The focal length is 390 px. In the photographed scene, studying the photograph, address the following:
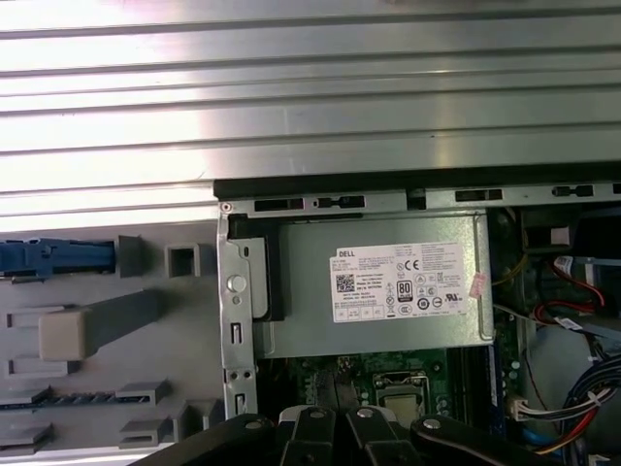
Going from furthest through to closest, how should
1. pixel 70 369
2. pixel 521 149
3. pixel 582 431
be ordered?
pixel 521 149 → pixel 70 369 → pixel 582 431

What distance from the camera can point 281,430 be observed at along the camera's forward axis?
11.0cm

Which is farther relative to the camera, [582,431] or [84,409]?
[84,409]

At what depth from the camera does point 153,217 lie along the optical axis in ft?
1.233

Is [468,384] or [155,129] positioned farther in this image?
[155,129]

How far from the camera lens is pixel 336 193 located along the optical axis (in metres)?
0.211

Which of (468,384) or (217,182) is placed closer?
(217,182)

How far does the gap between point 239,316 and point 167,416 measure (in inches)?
8.86

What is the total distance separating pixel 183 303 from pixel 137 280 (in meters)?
0.050

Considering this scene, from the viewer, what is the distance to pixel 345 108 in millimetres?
383

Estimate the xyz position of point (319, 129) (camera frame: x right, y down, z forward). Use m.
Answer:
(0.009, -0.107, 0.382)

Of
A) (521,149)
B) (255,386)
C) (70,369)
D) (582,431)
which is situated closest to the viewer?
(255,386)

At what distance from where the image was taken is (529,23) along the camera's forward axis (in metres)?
0.389

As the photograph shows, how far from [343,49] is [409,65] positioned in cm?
7.0

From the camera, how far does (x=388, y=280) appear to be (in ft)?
0.723

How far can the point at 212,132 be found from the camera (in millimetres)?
379

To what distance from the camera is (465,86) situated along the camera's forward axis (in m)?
0.387

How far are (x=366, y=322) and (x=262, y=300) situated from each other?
0.061m

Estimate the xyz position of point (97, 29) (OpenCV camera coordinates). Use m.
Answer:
(-0.213, -0.207, 0.379)

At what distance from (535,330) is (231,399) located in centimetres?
30.5

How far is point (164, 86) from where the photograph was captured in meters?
0.379

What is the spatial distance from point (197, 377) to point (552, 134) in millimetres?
428

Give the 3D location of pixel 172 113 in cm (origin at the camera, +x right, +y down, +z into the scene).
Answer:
(-13.7, -12.3, 37.9)
